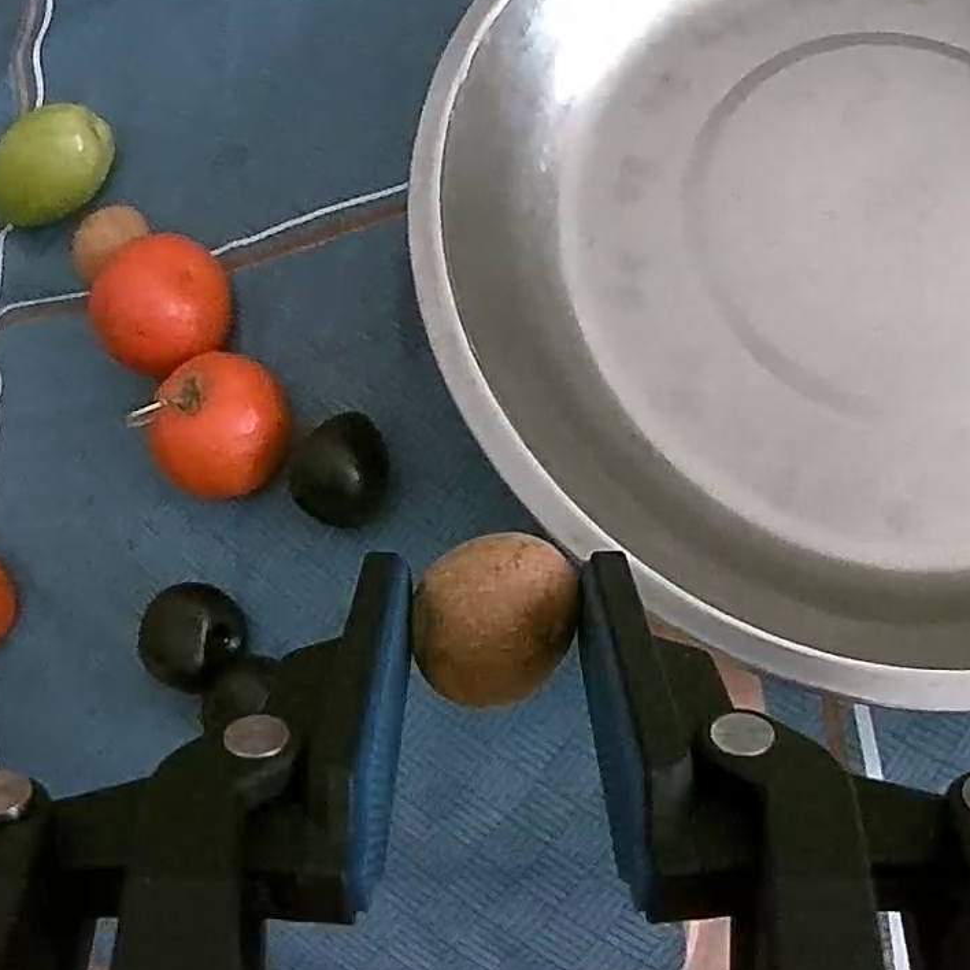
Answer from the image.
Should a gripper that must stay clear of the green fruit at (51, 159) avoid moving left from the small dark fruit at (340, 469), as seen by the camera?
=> yes
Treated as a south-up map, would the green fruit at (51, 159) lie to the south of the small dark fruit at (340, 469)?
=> yes
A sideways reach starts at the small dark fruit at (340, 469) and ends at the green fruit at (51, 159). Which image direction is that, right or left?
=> left
